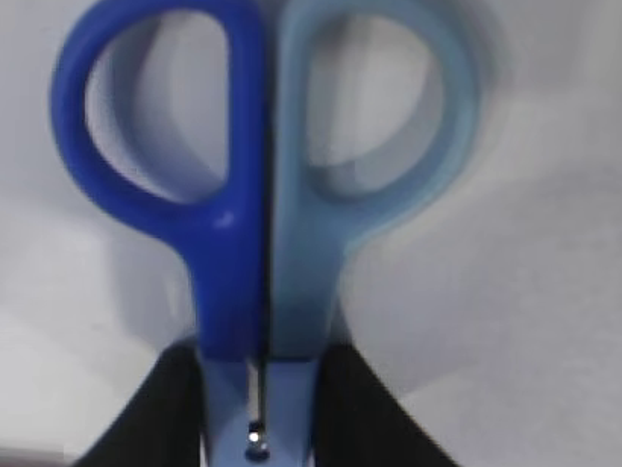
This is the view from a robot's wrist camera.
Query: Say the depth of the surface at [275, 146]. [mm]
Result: Roughly 94 mm.
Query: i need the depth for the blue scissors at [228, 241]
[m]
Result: The camera is 0.097 m from the blue scissors at [228, 241].
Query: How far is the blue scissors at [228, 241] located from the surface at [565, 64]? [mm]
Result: Straight line: 47 mm.
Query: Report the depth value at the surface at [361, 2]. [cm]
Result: Roughly 8.6 cm.
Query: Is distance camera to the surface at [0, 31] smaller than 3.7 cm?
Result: Nope.
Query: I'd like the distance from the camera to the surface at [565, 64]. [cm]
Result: 9.4 cm.
